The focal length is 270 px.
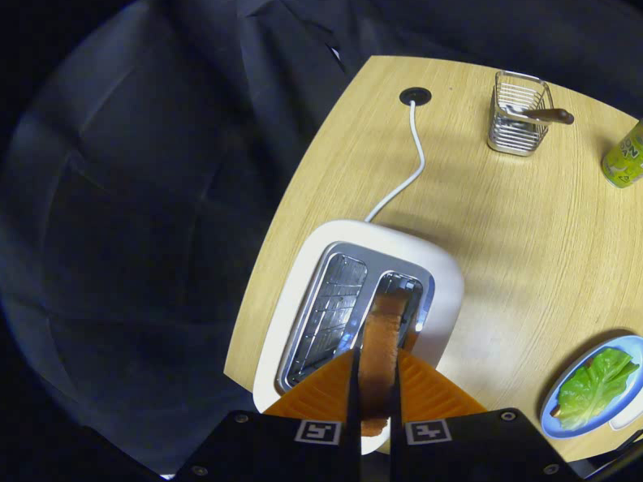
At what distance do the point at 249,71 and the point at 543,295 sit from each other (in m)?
0.859

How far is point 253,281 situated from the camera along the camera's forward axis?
46.2 cm

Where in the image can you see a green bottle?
(640,152)

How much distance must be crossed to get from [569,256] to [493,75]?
0.416m

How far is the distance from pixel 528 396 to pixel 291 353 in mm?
317

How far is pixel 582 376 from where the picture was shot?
16.2 centimetres

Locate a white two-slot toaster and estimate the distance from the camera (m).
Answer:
(305, 283), 0.214 m

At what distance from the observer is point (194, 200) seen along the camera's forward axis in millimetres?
590

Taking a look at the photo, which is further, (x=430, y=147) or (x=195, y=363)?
(x=195, y=363)

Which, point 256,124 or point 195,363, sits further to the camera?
point 256,124

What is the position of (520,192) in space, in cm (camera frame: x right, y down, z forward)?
(26.7, -8.0, 28.5)

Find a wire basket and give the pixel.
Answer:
[518,117]

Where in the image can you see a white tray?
[642, 397]

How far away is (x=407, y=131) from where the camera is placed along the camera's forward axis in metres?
0.388

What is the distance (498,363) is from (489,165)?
318 mm

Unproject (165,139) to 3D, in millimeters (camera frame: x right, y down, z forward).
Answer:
(-370, -256, 489)

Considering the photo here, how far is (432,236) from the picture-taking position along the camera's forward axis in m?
0.331

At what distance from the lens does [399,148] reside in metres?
0.386

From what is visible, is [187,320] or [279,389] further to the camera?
[187,320]

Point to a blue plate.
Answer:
(642, 350)

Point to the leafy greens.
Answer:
(599, 385)

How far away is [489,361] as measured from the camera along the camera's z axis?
0.256 m

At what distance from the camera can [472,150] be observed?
330 mm
